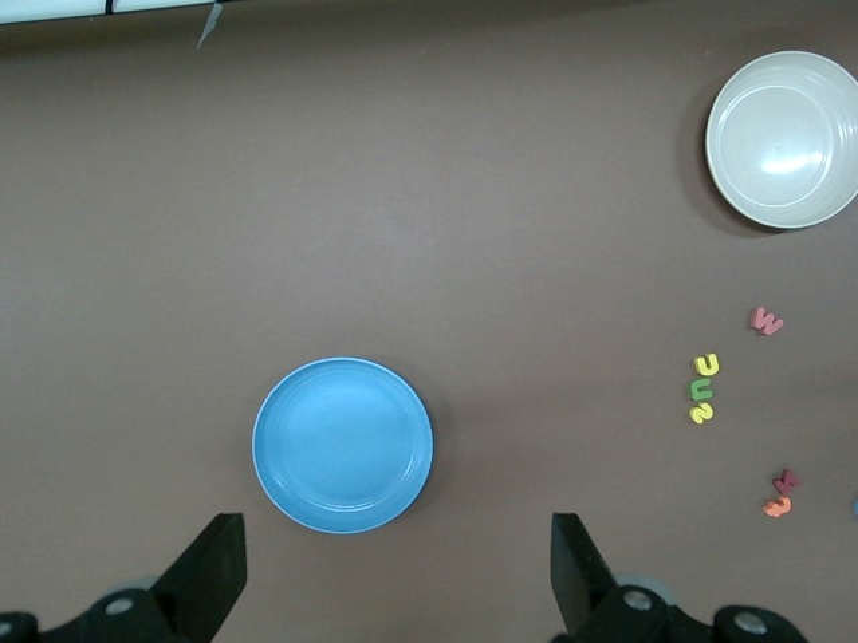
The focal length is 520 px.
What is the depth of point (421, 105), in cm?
58.2
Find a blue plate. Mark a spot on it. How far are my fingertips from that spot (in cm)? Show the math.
Where the fingertips would meet: pixel (400, 523), depth: about 16.4 cm
Blue plate: pixel (341, 432), depth: about 59.0 cm
Ahead = object depth - fingertip depth = 59.0 - 16.4 = 42.6 cm
Right of the fingertips: about -9.4 cm
Down from the fingertips: about 5.7 cm
Total distance = sqrt(ahead^2 + right^2 + down^2) = sqrt(42.6^2 + (-9.4)^2 + 5.7^2) = 44.0 cm
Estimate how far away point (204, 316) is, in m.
0.583
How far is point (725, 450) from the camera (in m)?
0.618
